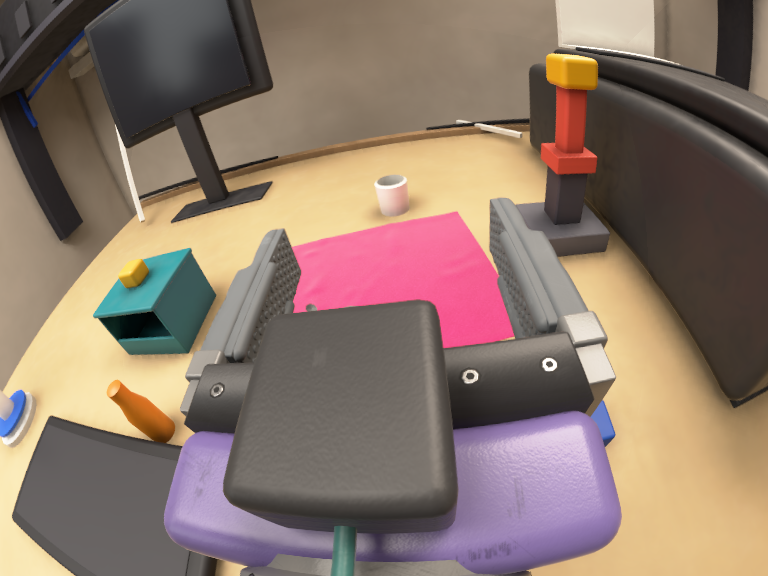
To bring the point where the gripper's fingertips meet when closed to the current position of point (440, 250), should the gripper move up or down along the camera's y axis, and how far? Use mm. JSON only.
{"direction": "up", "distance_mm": 30}

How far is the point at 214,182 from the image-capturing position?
2.487 ft

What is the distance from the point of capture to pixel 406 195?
1.846 feet

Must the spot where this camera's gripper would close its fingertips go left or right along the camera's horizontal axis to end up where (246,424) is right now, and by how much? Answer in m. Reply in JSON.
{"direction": "left", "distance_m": 0.022}

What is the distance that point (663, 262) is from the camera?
0.314 metres

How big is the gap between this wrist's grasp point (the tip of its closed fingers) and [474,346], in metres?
0.093

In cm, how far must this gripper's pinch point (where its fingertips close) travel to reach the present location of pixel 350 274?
32.1

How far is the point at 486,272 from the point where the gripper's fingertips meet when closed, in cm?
30.1

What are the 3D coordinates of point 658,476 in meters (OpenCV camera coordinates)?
(0.241, 0.165, 0.192)

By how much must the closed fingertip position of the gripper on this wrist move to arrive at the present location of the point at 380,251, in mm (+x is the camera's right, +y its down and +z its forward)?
(-7, -30, 346)

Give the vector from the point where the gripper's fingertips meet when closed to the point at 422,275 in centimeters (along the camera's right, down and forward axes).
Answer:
(4.9, 0.8, 28.9)

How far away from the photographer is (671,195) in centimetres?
27.7

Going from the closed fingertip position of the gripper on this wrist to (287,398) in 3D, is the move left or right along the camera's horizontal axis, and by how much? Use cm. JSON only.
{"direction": "left", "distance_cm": 1.6}

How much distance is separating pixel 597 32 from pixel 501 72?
749 millimetres

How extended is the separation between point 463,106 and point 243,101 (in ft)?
3.310

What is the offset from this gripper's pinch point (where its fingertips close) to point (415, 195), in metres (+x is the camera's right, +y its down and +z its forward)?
(0.058, -0.152, 0.467)

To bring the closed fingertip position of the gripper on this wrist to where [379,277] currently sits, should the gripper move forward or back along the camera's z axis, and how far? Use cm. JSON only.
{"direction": "forward", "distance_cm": 30.0}

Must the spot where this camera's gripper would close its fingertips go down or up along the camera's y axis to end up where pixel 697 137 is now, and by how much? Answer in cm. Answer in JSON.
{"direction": "up", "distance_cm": 13.0}

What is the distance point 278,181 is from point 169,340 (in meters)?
0.563

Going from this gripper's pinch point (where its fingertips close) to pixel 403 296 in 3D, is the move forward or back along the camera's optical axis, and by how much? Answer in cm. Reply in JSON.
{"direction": "forward", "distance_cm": 26.5}
